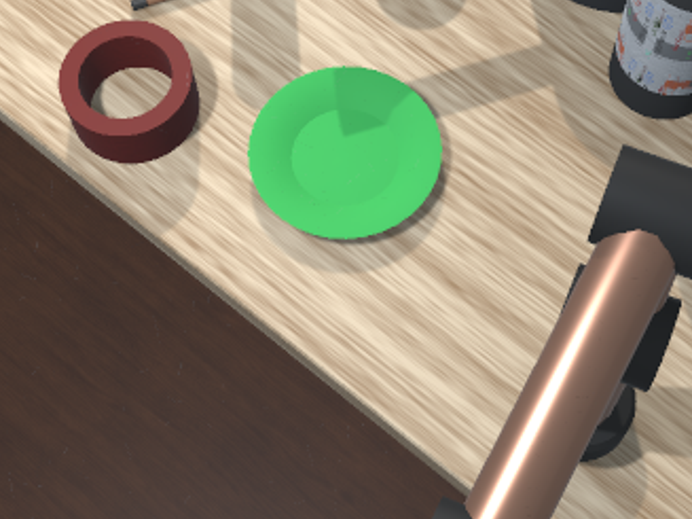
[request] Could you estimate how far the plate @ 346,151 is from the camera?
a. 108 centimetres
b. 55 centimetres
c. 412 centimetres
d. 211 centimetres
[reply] a
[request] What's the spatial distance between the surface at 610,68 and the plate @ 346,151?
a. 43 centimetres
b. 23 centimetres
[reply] b
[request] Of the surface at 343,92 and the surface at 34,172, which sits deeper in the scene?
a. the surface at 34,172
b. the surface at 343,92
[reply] a
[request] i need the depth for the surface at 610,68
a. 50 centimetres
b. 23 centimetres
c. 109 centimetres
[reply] c
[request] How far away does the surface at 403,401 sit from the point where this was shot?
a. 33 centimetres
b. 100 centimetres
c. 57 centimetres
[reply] b
